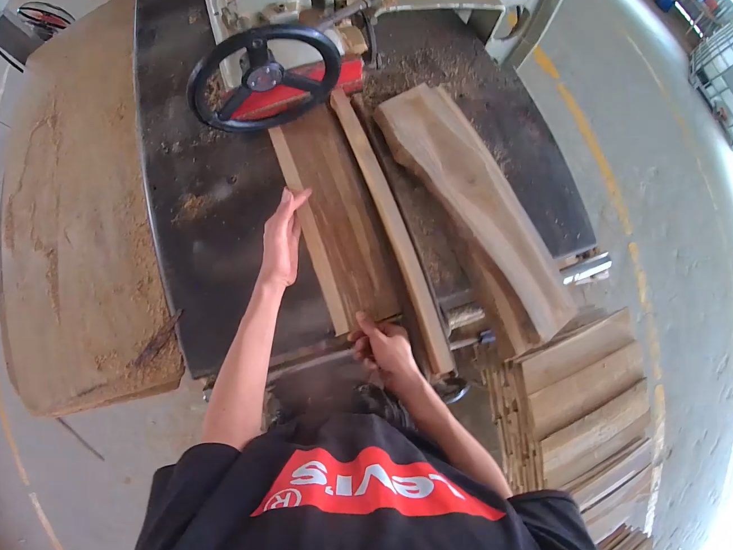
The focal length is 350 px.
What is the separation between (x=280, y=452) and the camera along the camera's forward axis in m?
0.333

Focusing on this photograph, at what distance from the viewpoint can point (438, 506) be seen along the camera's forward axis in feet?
0.782

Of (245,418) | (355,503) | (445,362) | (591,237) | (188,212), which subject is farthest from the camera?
(591,237)

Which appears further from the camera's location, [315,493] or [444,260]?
[444,260]

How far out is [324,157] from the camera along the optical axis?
59.3cm

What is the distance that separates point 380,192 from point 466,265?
19.5cm

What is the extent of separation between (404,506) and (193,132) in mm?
719

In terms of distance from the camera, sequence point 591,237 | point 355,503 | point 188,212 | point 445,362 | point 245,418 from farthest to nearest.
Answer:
1. point 591,237
2. point 188,212
3. point 445,362
4. point 245,418
5. point 355,503

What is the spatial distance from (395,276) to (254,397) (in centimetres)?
29.9

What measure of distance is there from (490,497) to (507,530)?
0.058 meters

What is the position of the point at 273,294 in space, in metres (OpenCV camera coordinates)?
(-0.130, 0.027, 0.475)

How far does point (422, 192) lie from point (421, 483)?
18.93 inches

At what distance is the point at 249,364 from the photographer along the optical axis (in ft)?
1.394

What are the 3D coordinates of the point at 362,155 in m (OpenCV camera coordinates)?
(-0.003, -0.206, 0.575)

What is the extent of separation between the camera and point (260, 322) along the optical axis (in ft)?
1.500

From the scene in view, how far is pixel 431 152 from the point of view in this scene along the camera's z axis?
58.7 cm

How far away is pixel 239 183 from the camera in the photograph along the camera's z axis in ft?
1.985

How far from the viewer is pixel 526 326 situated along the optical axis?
0.572 metres

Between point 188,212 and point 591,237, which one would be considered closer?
point 188,212

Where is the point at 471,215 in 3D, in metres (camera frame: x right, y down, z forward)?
(0.184, -0.105, 0.579)

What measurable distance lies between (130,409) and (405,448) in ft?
4.636

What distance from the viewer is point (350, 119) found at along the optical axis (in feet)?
1.878

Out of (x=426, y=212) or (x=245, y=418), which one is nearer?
(x=245, y=418)
